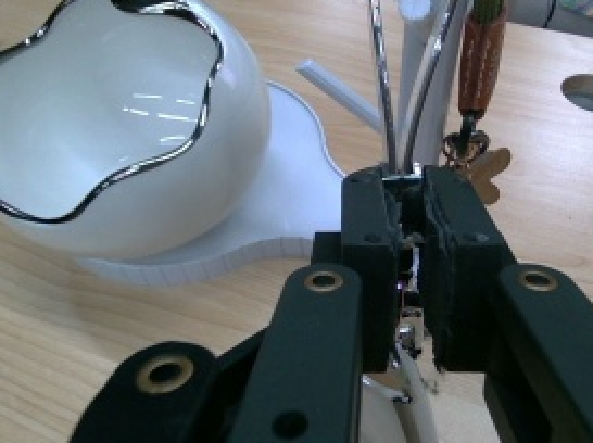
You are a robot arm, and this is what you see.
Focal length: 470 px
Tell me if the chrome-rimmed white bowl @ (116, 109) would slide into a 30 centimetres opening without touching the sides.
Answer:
Yes
